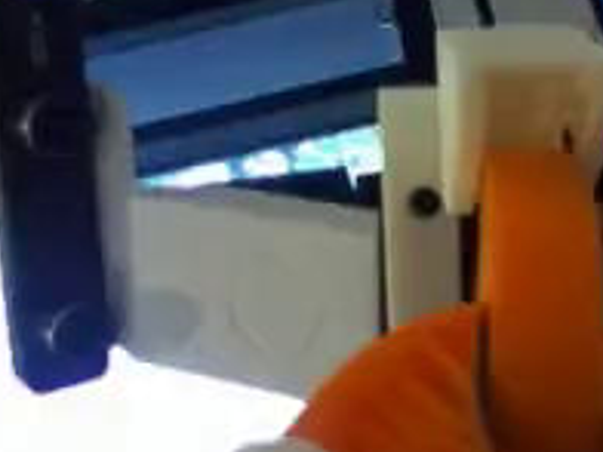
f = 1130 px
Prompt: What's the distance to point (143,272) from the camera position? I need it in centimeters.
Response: ~36.0 cm

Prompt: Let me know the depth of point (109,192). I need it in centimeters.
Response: ~35.7 cm

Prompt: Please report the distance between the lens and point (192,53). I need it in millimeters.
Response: ~3422 mm

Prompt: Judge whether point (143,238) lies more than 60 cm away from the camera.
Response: No

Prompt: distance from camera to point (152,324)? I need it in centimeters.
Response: ~36.0 cm

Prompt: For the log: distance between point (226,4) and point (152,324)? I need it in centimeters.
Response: ~316.9 cm

